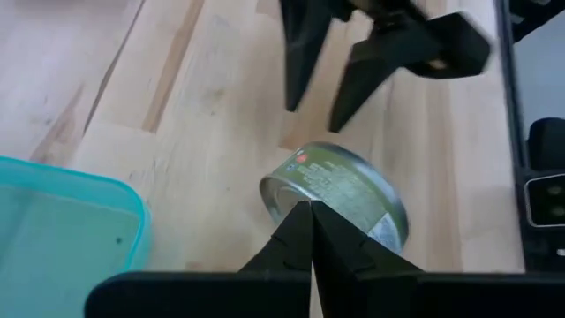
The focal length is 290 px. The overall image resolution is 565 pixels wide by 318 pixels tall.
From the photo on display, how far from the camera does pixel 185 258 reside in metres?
0.183

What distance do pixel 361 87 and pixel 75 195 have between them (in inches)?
7.54

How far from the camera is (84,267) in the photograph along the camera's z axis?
169 mm

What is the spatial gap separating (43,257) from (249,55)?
0.651 ft

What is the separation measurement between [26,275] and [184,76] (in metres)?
0.159

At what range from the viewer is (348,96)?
0.182 meters

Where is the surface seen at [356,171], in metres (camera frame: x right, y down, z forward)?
(0.034, 0.005, 0.137)

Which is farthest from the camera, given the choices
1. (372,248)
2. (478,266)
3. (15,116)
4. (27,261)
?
(478,266)

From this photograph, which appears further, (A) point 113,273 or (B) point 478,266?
(B) point 478,266

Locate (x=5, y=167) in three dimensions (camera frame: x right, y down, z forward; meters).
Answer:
(-0.170, 0.003, 0.172)

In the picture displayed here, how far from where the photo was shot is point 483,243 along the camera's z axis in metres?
0.241

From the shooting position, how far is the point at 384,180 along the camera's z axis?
140 millimetres

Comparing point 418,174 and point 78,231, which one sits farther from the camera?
point 418,174

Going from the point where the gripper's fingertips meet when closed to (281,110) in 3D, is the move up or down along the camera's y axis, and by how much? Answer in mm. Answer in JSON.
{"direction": "up", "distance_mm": 60}

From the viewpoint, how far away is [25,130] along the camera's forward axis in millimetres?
183

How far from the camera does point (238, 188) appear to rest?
0.205m

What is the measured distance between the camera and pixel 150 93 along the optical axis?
21.1 centimetres

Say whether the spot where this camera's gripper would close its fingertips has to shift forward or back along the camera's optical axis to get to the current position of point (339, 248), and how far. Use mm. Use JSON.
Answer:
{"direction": "back", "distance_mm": 41}

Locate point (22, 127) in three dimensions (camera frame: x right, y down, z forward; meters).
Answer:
(-0.170, -0.022, 0.183)

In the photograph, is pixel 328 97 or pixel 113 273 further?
pixel 328 97

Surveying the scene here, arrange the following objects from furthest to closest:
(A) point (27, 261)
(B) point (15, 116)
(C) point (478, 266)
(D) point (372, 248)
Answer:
(C) point (478, 266)
(B) point (15, 116)
(A) point (27, 261)
(D) point (372, 248)

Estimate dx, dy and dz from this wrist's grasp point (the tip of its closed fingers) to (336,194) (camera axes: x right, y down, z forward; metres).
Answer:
(0.013, -0.004, 0.020)

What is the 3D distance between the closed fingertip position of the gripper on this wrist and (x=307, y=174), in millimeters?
31

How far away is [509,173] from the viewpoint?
0.891 ft

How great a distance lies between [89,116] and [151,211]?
0.080 m

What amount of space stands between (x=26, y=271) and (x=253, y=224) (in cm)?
13.3

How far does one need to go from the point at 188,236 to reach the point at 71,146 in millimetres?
98
